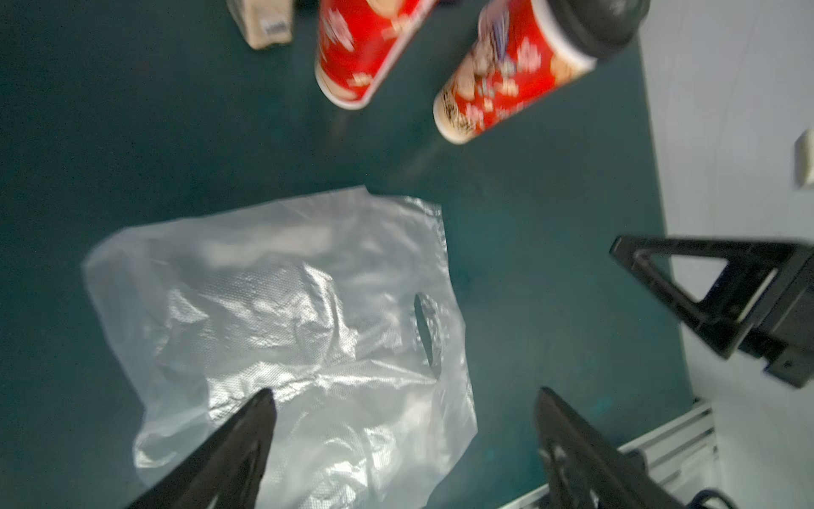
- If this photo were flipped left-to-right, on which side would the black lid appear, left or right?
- Left
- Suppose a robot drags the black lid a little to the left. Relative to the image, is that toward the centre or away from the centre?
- Toward the centre
